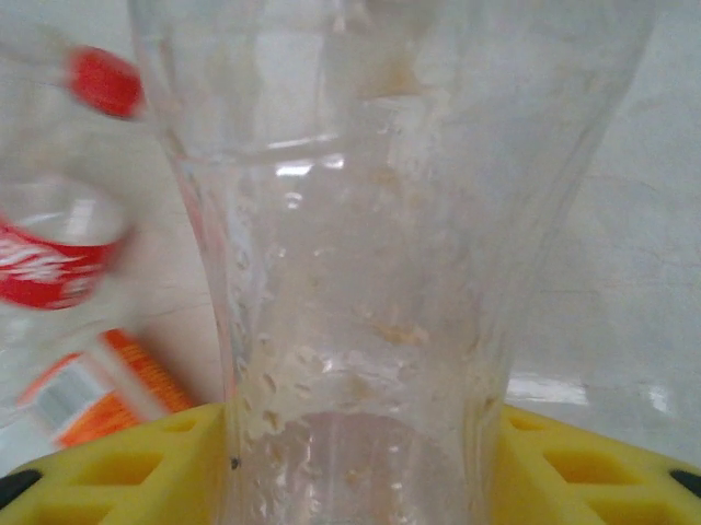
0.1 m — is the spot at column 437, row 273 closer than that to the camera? Nope.
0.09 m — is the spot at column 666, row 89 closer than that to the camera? Nope.
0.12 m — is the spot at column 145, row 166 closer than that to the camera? Nope.
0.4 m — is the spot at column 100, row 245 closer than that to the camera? Yep.
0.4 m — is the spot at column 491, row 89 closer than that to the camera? Yep.
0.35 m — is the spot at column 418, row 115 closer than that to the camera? Yep.
